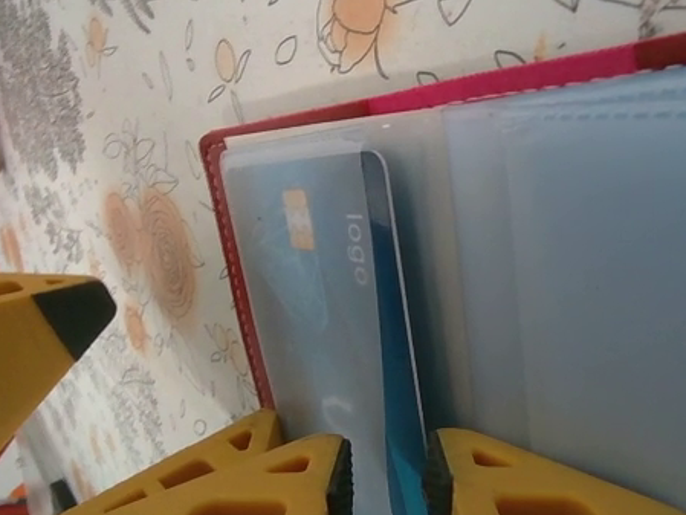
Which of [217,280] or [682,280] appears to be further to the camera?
[217,280]

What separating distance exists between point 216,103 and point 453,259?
0.276 ft

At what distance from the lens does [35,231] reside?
13.83 inches

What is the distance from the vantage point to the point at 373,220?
9.1 centimetres

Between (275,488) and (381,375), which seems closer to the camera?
(275,488)

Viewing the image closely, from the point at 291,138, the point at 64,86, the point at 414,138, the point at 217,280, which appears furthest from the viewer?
the point at 64,86

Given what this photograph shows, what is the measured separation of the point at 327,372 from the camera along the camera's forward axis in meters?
0.11

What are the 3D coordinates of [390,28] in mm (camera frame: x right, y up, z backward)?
(8, 36, -94)

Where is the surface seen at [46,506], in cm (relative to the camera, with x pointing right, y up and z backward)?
(-26.6, -22.4, -56.4)

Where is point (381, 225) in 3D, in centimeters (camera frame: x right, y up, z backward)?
(0.6, 0.5, -9.1)

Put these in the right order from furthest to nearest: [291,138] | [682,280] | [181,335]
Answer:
1. [181,335]
2. [291,138]
3. [682,280]

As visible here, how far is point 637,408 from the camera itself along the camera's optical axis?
0.219 feet

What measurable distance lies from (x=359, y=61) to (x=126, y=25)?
0.11 m

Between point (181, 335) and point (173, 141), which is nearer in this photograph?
point (173, 141)

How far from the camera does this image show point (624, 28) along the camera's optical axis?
0.06 metres

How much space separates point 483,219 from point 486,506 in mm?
35

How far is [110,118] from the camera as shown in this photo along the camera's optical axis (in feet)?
0.68

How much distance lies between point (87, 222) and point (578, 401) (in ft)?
0.76

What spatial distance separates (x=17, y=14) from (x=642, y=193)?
30.2 cm

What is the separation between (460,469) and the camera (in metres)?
0.08

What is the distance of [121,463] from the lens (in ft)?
1.01

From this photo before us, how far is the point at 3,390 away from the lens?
194 mm

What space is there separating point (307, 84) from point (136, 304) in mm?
143
